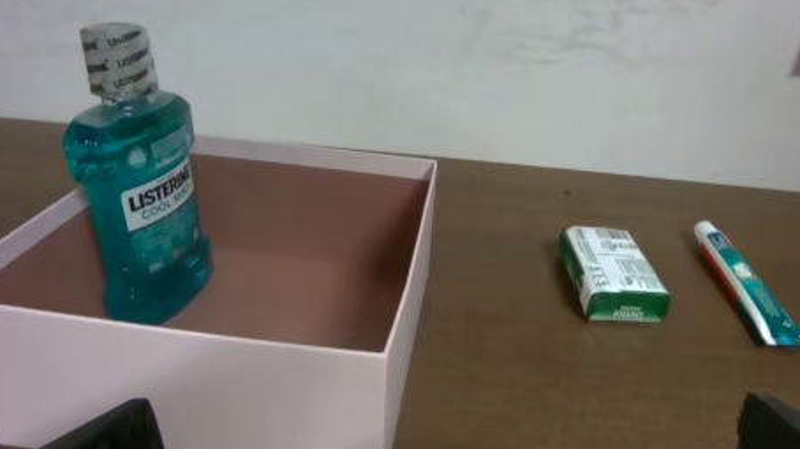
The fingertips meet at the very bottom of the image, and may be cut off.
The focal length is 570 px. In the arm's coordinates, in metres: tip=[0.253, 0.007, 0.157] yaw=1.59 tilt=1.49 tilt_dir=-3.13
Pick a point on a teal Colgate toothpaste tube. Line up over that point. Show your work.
Teal Colgate toothpaste tube: pixel (767, 319)
Going straight down, the gripper lands: below the image
Error right in the image ~ 0.241 m
Error up in the image ~ 0.247 m
Image right, in the arm's axes = (cos(yaw), sin(yaw)) = (cos(1.59), sin(1.59)) = (-0.019, 1.000)
Image up, in the arm's axes = (-sin(yaw), cos(yaw)) = (-1.000, -0.019)
Move = error right * image right + error up * image up = 0.241 * (-0.019, 1.000) + 0.247 * (-1.000, -0.019) = (-0.252, 0.236) m
Target = tip + move = (0.253, 0.007) + (-0.252, 0.236) = (0.001, 0.243) m
Length of the move = sqrt((-0.252)**2 + 0.236**2) = 0.345 m
Already lined up (within 0.02 m)? 0.345 >= 0.02, so no
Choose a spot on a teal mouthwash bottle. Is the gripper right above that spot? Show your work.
Teal mouthwash bottle: pixel (129, 138)
Going straight down, the gripper lands: below the image
Error right in the image ~ -0.157 m
Error up in the image ~ 0.210 m
Image right, in the arm's axes = (cos(yaw), sin(yaw)) = (cos(1.59), sin(1.59)) = (-0.019, 1.000)
Image up, in the arm's axes = (-sin(yaw), cos(yaw)) = (-1.000, -0.019)
Move = error right * image right + error up * image up = -0.157 * (-0.019, 1.000) + 0.210 * (-1.000, -0.019) = (-0.207, -0.161) m
Target = tip + move = (0.253, 0.007) + (-0.207, -0.161) = (0.046, -0.154) m
Length of the move = sqrt((-0.207)**2 + (-0.161)**2) = 0.262 m
Lined up (within 0.02 m)? 0.262 >= 0.02, so no
